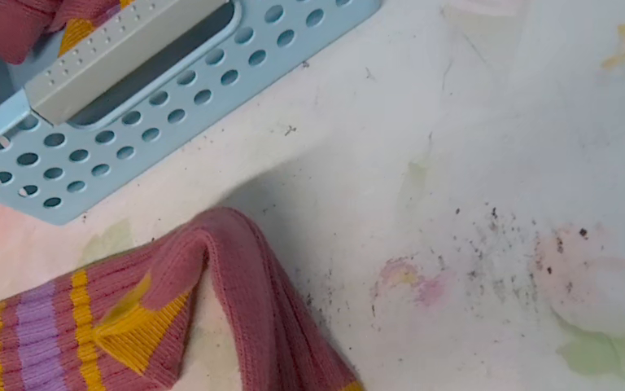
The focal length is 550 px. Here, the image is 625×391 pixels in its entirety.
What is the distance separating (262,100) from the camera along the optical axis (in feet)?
0.944

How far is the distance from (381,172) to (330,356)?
0.082m

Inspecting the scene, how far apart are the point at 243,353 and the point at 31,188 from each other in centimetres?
14.2

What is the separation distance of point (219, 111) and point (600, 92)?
16.8 centimetres

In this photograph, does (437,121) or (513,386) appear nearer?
(513,386)

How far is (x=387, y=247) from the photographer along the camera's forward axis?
0.244 metres

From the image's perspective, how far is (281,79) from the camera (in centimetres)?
28.9

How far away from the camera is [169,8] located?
0.206 meters

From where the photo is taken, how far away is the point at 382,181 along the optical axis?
256 mm

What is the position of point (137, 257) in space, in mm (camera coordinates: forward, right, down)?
(270, -88, 30)

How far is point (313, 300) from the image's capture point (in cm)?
24.4

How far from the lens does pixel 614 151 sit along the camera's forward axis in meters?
0.235

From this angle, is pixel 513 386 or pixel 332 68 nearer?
pixel 513 386

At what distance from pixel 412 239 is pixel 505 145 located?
0.177 ft

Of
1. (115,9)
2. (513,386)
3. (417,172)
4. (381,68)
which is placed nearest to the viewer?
(513,386)

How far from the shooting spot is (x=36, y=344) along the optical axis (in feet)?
0.867

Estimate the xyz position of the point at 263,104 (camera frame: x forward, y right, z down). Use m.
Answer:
(0.287, -0.025, -0.039)

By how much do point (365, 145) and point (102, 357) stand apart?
158 mm

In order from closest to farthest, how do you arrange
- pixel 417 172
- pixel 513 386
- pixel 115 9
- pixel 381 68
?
pixel 513 386 → pixel 417 172 → pixel 381 68 → pixel 115 9

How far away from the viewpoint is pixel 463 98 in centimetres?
26.0

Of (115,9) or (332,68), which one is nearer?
(332,68)

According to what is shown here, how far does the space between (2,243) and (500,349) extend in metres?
0.268

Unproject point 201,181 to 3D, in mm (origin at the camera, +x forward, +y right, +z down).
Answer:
(282, -56, -5)
